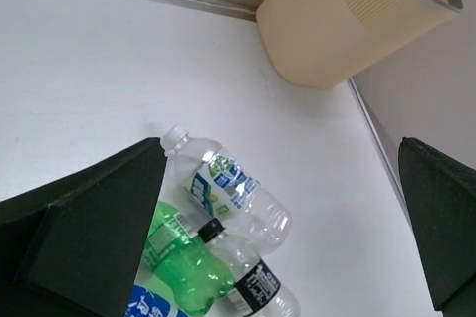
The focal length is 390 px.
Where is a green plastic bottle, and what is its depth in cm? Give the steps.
Position in the image: (176, 255)
Edge pixels: (159, 277), (201, 241)
Span in the image = sqrt((201 - 159)^2 + (277 - 241)^2) = 55 px
Real span: about 5.3 cm
Distance = focal length * real span / span in the image = 390 * 5.3 / 55 = 37.6 cm
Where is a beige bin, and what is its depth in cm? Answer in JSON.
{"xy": [347, 7], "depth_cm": 62.0}
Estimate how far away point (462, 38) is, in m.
0.825
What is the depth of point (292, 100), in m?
0.733
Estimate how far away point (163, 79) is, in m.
0.556
